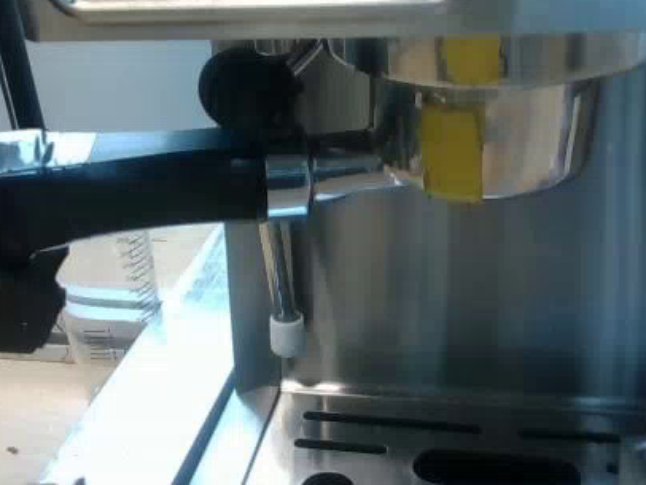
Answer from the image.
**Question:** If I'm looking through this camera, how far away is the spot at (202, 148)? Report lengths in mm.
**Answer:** Roughly 251 mm.

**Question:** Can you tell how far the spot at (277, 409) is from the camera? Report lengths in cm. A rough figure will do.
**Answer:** Roughly 36 cm.

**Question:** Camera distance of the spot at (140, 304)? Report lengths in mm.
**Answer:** Roughly 440 mm.

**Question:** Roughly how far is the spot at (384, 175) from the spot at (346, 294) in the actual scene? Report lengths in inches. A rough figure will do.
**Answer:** Roughly 4 in.

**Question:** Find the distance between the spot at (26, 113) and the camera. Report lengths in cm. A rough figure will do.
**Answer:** Roughly 98 cm.

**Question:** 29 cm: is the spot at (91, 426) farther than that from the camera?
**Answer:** Yes.

